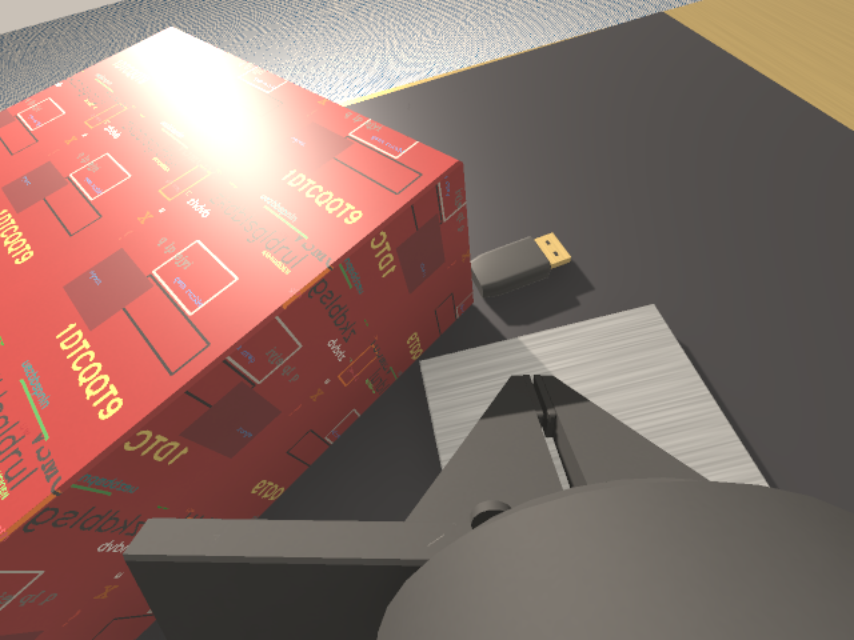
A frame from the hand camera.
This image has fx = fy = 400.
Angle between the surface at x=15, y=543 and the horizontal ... 90°
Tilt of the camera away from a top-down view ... 33°
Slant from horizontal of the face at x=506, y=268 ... 0°
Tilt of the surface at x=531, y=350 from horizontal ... 0°
